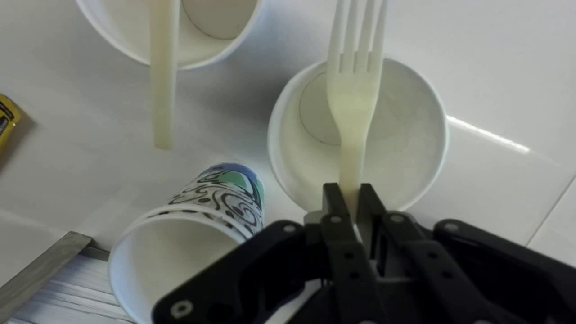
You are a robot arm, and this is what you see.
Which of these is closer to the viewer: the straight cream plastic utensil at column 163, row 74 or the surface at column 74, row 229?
straight cream plastic utensil at column 163, row 74

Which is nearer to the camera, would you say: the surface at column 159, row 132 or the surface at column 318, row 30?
surface at column 159, row 132

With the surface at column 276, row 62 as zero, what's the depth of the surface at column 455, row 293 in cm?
-17.9

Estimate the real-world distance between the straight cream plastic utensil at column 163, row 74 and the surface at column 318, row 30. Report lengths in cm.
14.4

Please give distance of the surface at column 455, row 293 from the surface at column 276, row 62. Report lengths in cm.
21.7

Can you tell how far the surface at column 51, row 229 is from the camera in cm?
32.1

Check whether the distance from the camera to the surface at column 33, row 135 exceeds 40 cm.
nope

